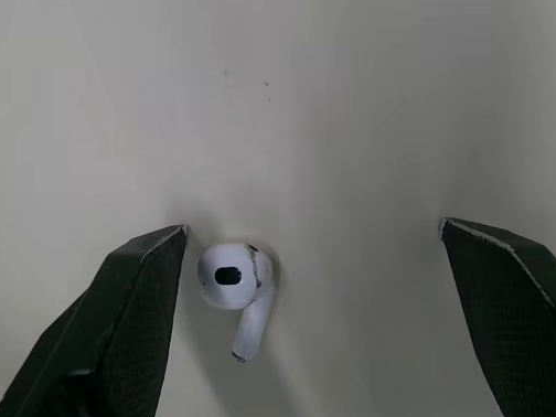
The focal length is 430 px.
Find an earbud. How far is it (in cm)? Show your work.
Position in the image: (236, 279)
Opposite edges: (212, 305), (271, 299)
Span in the image = √((271 − 212)² + (305 − 299)²) = 59 px
Physical span ≈ 1.4 cm
Distance from the camera = focal length × physical span / span in the image = 430 × 1.4 / 59 = 10.2 cm
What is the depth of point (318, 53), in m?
0.091
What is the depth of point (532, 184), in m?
0.098
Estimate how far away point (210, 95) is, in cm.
9.5
